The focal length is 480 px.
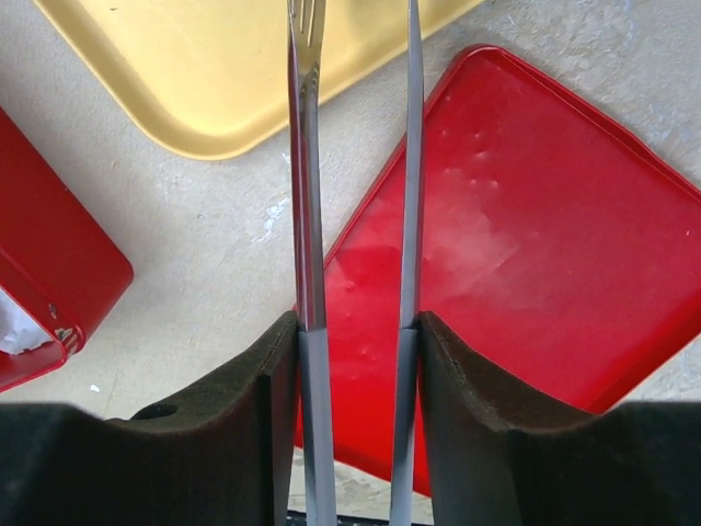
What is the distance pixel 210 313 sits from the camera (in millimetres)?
262

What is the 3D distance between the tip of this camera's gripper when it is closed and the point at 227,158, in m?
0.100

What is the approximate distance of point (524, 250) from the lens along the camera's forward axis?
240mm

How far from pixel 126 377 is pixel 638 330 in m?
0.300

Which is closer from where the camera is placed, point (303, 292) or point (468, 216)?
point (303, 292)

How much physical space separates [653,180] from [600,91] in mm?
53

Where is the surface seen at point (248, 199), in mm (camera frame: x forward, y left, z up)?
(229, 49, 30)

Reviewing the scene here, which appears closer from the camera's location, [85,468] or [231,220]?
[85,468]

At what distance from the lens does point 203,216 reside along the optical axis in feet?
0.767

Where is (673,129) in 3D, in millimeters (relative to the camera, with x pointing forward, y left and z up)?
(213, -148, 61)

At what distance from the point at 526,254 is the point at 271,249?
0.428 feet

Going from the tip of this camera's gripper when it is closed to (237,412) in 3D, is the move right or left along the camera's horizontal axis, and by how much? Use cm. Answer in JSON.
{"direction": "left", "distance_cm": 2.0}

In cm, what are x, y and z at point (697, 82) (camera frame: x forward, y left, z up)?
(20.3, -15.2, 7.9)

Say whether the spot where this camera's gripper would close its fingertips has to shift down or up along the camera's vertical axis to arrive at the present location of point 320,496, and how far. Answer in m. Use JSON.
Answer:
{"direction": "down", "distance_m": 0.042}

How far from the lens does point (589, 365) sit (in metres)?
0.278

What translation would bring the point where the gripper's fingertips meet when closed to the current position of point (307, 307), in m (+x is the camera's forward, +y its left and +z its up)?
(-0.024, 0.014, 0.006)

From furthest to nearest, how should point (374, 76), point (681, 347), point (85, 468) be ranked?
point (681, 347) → point (374, 76) → point (85, 468)

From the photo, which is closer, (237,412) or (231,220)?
(237,412)

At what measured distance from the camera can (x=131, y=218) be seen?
0.234 metres

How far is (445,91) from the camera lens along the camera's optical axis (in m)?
0.203

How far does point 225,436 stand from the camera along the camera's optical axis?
2.42 inches

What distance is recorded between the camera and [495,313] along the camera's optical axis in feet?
0.852

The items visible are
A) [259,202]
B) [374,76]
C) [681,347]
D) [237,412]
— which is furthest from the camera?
[681,347]

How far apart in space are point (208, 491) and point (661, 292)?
0.888ft

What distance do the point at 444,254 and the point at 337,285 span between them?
0.188 ft

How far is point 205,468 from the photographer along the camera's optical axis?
0.055 meters

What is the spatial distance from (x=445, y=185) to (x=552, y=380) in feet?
0.480
